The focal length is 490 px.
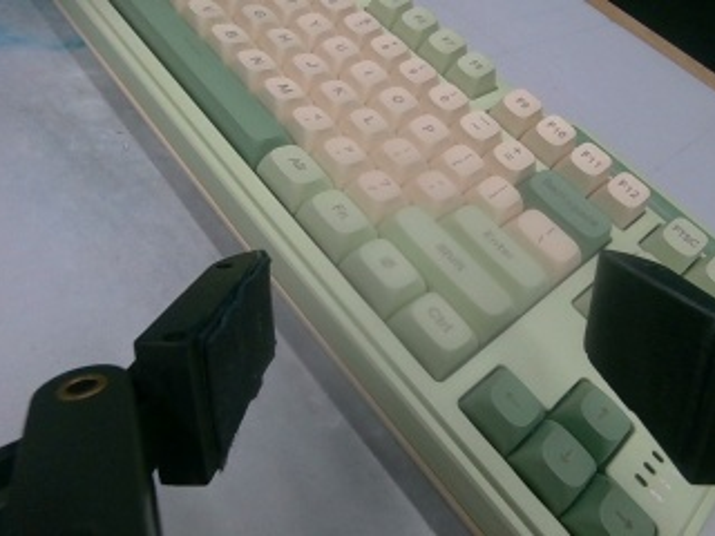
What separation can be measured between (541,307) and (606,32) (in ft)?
1.055

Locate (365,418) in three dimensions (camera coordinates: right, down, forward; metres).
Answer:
(0.003, 0.046, 0.147)

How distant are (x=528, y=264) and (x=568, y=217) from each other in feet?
0.097

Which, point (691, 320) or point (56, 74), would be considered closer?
point (691, 320)

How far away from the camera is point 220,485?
0.129 m

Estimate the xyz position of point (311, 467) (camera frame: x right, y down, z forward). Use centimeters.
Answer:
(-1.2, 5.5, 13.6)

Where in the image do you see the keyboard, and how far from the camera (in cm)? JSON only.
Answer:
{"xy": [367, 144], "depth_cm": 17.8}

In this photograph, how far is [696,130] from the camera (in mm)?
304

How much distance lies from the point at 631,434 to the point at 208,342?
125mm

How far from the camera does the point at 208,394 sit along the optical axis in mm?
72

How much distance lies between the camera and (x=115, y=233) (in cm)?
16.7

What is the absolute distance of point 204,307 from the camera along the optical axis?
77 mm

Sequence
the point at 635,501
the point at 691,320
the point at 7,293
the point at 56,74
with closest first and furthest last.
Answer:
1. the point at 691,320
2. the point at 635,501
3. the point at 7,293
4. the point at 56,74

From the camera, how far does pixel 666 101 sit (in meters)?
0.319

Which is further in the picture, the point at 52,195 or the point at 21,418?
the point at 52,195

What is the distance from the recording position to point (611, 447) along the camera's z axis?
0.127 metres

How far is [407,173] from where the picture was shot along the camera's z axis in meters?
0.172

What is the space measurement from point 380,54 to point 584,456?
17.1cm
